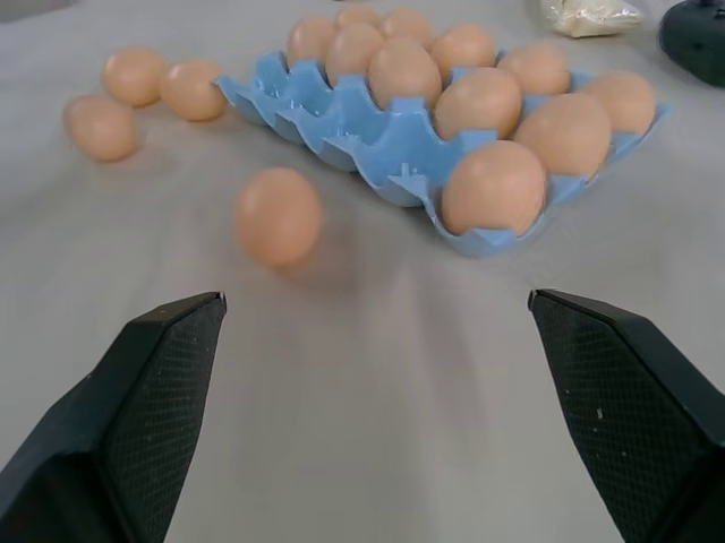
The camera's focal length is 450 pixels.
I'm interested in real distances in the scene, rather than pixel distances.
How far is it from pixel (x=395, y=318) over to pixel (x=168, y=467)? about 12 cm
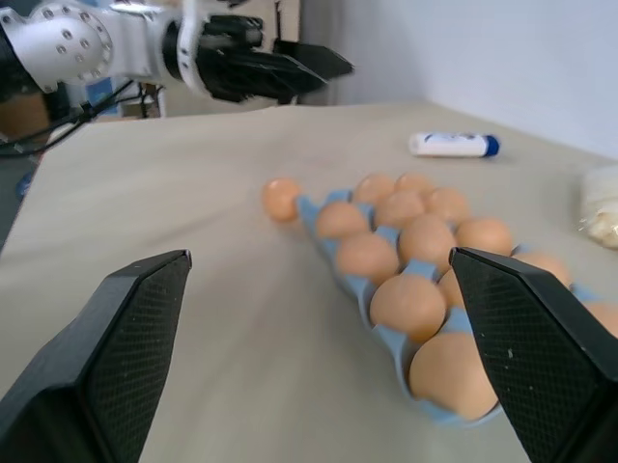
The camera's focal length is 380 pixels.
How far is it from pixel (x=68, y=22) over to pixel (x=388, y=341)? about 31 cm
